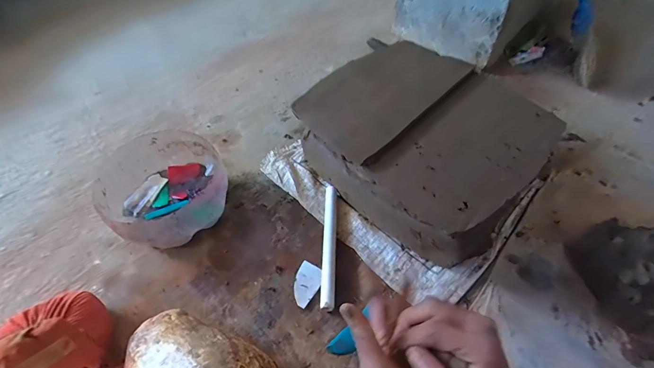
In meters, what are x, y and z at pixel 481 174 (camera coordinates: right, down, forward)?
(0.278, -0.017, 0.595)

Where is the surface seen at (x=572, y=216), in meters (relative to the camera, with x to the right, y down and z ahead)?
(0.643, 0.086, 0.870)

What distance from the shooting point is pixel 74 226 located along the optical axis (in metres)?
0.717

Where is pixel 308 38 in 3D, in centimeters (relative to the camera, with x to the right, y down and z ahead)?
(-6.4, -51.2, 117.0)

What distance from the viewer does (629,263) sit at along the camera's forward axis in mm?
583

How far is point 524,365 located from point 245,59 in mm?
1046

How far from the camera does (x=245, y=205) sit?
29.52 inches

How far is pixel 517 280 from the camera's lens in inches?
24.57

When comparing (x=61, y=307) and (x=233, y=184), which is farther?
(x=233, y=184)

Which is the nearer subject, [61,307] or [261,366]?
[261,366]

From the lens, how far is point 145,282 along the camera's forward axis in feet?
2.102

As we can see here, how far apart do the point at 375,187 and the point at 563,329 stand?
404mm

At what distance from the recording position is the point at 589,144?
0.836m

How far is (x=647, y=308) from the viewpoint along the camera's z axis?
0.554 m

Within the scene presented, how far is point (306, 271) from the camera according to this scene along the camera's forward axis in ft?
2.115

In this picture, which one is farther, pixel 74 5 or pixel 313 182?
pixel 74 5

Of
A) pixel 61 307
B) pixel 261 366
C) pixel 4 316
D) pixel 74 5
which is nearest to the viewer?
pixel 261 366

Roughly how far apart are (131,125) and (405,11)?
92.5 cm

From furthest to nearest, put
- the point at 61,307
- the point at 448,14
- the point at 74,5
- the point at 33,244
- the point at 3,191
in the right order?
1. the point at 74,5
2. the point at 448,14
3. the point at 3,191
4. the point at 33,244
5. the point at 61,307

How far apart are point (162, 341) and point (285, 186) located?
1.316ft

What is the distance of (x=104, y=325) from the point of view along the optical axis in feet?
1.878

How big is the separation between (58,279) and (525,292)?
34.84 inches

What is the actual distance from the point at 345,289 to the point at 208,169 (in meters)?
0.415
